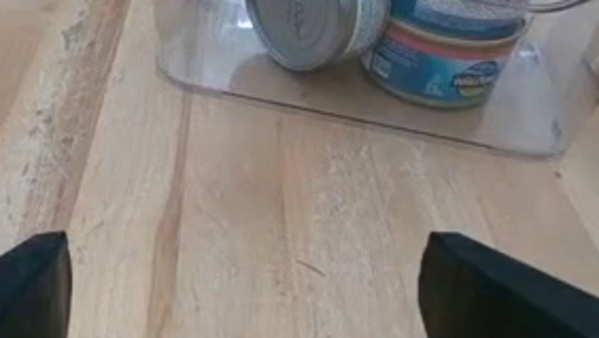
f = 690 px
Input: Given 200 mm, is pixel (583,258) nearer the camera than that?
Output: no
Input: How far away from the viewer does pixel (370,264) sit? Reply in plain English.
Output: Its depth is about 323 mm.
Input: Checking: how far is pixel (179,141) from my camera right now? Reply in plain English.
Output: The depth is 368 mm.
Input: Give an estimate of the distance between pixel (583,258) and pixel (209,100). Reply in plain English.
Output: My estimate is 208 mm.
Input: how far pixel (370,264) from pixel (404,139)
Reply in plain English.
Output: It comes to 108 mm.
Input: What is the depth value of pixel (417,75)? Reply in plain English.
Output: It's roughly 401 mm from the lens.
